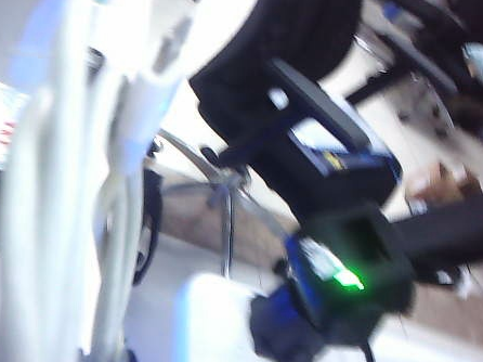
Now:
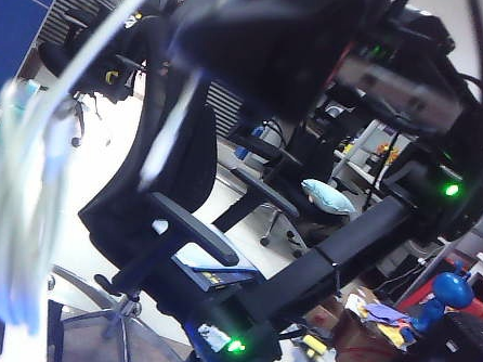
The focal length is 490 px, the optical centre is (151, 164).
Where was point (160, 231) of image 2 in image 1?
[279, 104]
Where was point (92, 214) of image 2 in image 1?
[203, 81]
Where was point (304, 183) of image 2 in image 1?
[467, 53]
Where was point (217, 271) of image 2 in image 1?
[340, 154]
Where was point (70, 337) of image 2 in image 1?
[174, 202]
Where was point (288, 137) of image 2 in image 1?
out of view
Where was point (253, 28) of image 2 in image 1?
moved
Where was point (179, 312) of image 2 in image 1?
[290, 195]
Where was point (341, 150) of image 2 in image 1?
out of view
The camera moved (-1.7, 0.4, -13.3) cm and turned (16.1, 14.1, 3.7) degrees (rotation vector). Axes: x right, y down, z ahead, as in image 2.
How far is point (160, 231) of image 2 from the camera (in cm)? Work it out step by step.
Same point in image 1: (279, 104)
Lens distortion: small
With the camera's turn undone = (279, 104) rotated by (-16.1, -14.1, -3.7) degrees = (156, 239)
Parallax in y = 239 - 231 = 8 px, too small to triangulate
Depth: about 131.1 cm
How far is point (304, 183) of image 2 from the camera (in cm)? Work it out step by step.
Same point in image 1: (467, 53)
Lens distortion: small
With the camera's turn undone = (467, 53) rotated by (-16.1, -14.1, -3.7) degrees = (309, 184)
Parallax in x = 309 - 304 = 5 px, too small to triangulate
Depth: about 309.3 cm
